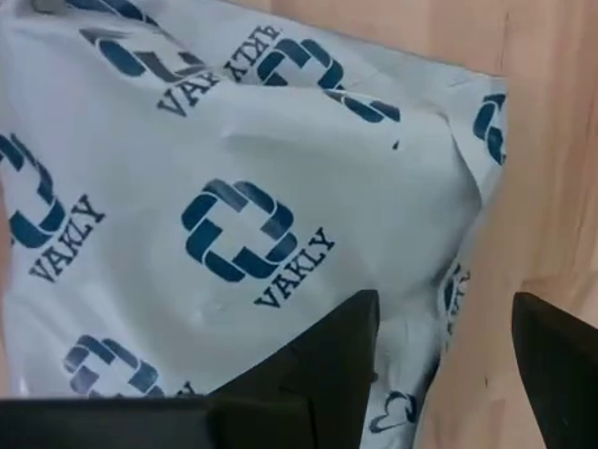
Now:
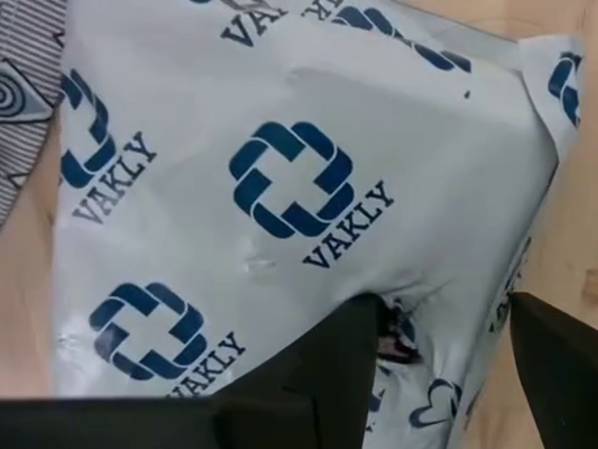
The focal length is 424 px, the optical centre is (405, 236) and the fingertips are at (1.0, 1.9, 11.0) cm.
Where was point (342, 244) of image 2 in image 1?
[291, 284]
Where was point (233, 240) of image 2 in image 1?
[185, 290]
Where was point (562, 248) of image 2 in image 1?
[498, 264]
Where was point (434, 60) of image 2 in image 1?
[363, 114]
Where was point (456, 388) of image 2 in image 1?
[411, 398]
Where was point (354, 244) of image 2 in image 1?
[301, 284]
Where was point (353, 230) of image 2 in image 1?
[300, 271]
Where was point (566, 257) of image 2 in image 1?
[502, 272]
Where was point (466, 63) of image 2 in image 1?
[396, 112]
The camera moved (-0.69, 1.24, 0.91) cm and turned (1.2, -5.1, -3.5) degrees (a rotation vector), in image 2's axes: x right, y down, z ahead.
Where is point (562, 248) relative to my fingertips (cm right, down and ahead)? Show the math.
Same point in image 1: (498, 264)
Lens distortion: small
Without the rotation = (498, 264) rotated by (-1.2, 5.1, 3.5) degrees = (536, 281)
Parallax in y = 281 - 248 = 33 px
Pixels from centre = 281 - 236 = 45 px
Depth = (focal length * move down - pixels from centre * move ahead) / parallax = (424 * 1.24 - 45 * 0.91) / 33 = (525.76 - 40.95) / 33 = 484.81 / 33 = 14.7 cm
Right of the camera = (x - centre x) * depth / focal length = (562 - 405) * 14.7 / 424 = 5.4 cm
Down from the camera = (y - centre y) * depth / focal length = (248 - 236) * 14.7 / 424 = 0.4 cm
From the fingertips = (right, down, depth) - fingertips = (5.4, 0.4, 14.7) - (1.0, 1.9, 11.0) = (4.4, -1.5, 3.7) cm
Between the fingers? no
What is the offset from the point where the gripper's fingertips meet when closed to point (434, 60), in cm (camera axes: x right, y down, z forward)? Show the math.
Same point in image 1: (363, 114)
Lens distortion: small
Without the rotation = (363, 114) rotated by (-1.2, 5.1, 3.5) degrees = (408, 123)
Parallax in y = 123 - 60 = 63 px
Pixels from centre = 123 - 236 = -113 px
Depth = (focal length * move down - pixels from centre * move ahead) / parallax = (424 * 1.24 - (-113) * 0.91) / 63 = (525.76 - (-102.83)) / 63 = 628.59 / 63 = 10.0 cm
Right of the camera = (x - centre x) * depth / focal length = (434 - 405) * 10.0 / 424 = 0.7 cm
Down from the camera = (y - centre y) * depth / focal length = (60 - 236) * 10.0 / 424 = -4.2 cm
From the fingertips = (right, down, depth) - fingertips = (0.7, -4.2, 10.0) - (1.0, 1.9, 11.0) = (-0.3, -6.1, -1.0) cm
Between the fingers? no
